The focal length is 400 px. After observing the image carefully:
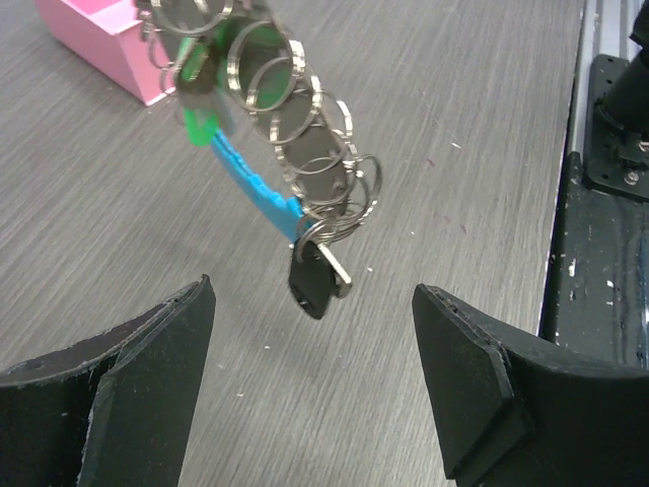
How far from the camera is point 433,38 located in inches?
18.09

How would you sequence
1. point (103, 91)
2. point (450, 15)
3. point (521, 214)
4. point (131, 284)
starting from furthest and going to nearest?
point (450, 15), point (103, 91), point (521, 214), point (131, 284)

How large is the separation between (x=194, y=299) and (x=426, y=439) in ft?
0.61

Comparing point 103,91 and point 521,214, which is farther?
point 103,91

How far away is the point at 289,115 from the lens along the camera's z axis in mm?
111

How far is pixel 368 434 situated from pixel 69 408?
212mm

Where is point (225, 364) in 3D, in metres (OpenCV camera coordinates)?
(-0.066, 0.079, 0.262)

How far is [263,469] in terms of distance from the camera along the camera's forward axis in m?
0.23

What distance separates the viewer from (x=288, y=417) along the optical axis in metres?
0.25

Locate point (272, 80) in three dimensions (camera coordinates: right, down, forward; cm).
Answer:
(-1.5, -4.5, 10.9)

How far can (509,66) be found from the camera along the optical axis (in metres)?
0.44

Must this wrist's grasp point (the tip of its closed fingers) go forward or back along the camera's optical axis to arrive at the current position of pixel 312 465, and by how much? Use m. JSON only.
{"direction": "forward", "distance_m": 0.085}

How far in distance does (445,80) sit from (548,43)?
0.15m

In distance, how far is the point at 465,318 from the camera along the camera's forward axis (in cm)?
10.8

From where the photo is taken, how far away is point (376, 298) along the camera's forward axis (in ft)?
0.95

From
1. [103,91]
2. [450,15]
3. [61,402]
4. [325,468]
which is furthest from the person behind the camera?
[450,15]

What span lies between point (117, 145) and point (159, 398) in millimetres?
323

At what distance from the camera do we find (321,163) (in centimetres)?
11.7

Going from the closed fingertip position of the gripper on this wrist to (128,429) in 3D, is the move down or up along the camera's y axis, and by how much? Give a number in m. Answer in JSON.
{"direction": "down", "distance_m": 0.020}

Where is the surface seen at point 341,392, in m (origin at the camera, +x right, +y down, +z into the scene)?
(0.010, 0.094, 0.256)

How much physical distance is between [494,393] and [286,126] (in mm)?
86

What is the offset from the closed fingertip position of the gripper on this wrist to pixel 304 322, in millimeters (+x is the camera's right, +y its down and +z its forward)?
(-11, 35, 130)

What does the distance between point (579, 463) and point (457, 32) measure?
0.51m

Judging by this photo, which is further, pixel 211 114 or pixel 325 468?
pixel 325 468

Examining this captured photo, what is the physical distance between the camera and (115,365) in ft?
0.26

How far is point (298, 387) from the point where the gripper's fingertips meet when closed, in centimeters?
13.1

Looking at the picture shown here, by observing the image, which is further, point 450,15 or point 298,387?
point 450,15
